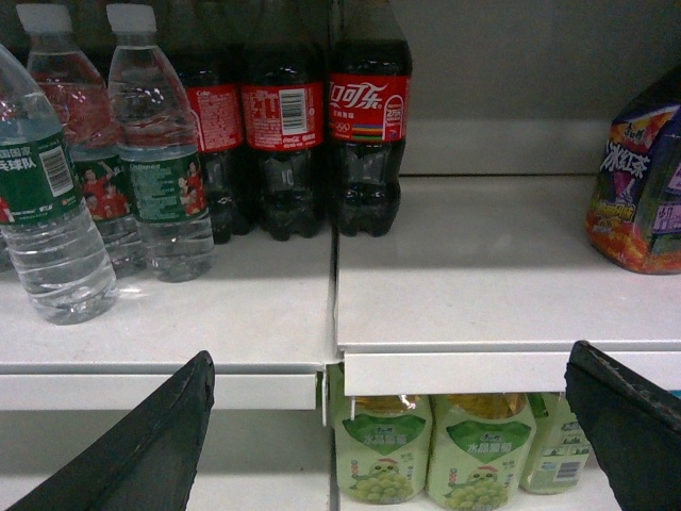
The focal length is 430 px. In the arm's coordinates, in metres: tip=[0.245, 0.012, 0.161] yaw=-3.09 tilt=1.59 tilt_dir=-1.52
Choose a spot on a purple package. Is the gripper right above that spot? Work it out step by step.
Purple package: at (638, 181)
Where the gripper would land: below the image
Gap right in the image ≈ 0.239 m
Gap up in the image ≈ 0.276 m
Image right, in the arm's axes = (cos(yaw), sin(yaw)) = (cos(-3.09), sin(-3.09)) = (-0.999, -0.052)
Image up, in the arm's axes = (-sin(yaw), cos(yaw)) = (0.052, -0.999)
Move = gap right × image right + gap up × image up = 0.239 × (-0.999, -0.052) + 0.276 × (0.052, -0.999) = (-0.224, -0.288) m
Target = tip + move = (0.245, 0.012) + (-0.224, -0.288) = (0.021, -0.276) m
Length of the move = √((-0.224)² + (-0.288)²) = 0.365 m
Lined up (within 0.02 m)? 0.365 ≥ 0.02, so no
